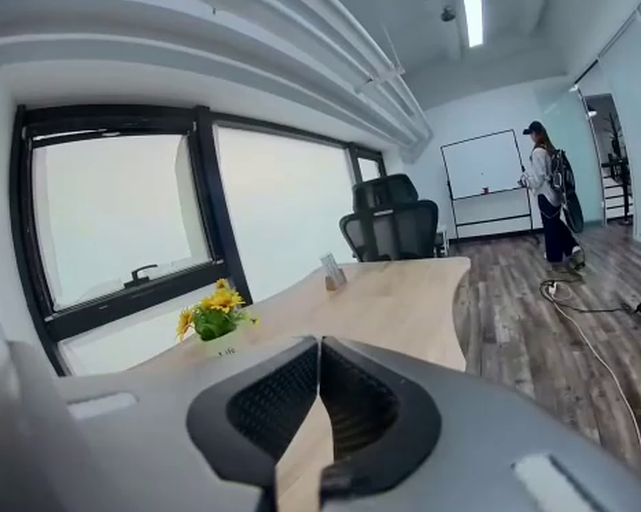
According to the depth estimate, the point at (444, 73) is 2.29 m from the camera.
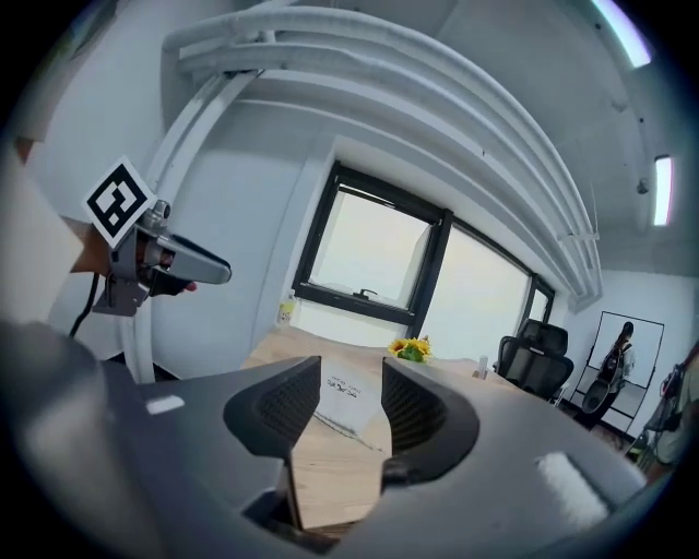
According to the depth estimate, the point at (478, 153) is 0.69 m from the camera.
